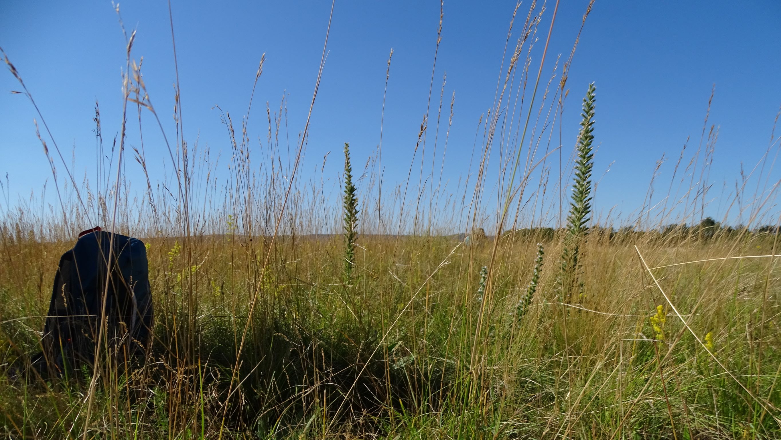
Width of the blue backpack greater than 66 cm? No.
Okay, and how long is the blue backpack? No need to be exact. 48 cm.
Say the depth of the blue backpack. No need to be exact. 135 cm.
